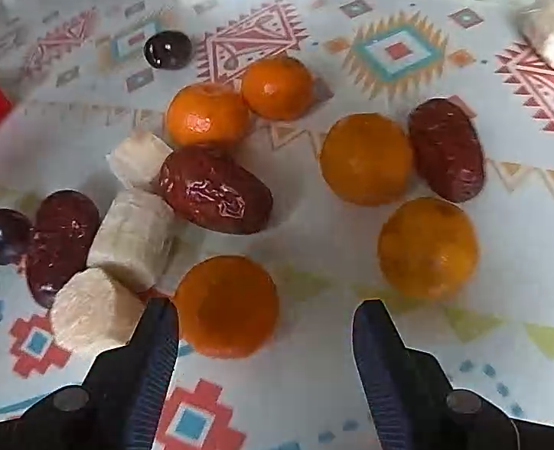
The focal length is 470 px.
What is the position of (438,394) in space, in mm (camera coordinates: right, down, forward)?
(30, 32, 80)

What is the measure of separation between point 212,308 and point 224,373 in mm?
29

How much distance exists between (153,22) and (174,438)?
29.1cm

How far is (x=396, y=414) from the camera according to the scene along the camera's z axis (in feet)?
0.262

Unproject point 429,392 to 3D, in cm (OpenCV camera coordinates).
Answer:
(2.8, 3.1, 8.1)

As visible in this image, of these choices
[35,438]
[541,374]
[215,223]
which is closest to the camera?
[35,438]

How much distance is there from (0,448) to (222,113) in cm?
16.1

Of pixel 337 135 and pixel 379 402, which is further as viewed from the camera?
pixel 337 135

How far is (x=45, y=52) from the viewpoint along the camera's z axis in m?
0.340

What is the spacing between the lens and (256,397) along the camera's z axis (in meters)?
0.150

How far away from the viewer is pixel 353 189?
169mm

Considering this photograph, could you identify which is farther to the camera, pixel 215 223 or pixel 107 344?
pixel 215 223

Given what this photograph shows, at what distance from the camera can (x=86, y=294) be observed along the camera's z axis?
0.156 metres

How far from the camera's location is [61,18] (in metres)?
0.376

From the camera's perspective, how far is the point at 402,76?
0.228 meters

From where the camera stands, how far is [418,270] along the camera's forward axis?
0.455 ft

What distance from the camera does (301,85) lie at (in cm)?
20.7

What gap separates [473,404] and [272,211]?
0.427 feet

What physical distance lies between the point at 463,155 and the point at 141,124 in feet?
0.556

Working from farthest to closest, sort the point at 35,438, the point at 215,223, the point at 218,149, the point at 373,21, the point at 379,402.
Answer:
the point at 373,21, the point at 218,149, the point at 215,223, the point at 379,402, the point at 35,438

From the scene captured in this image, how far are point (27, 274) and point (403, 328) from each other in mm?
148

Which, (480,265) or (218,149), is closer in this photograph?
(480,265)

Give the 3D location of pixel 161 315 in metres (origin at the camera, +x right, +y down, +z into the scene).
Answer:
(-0.027, 0.022, 0.109)
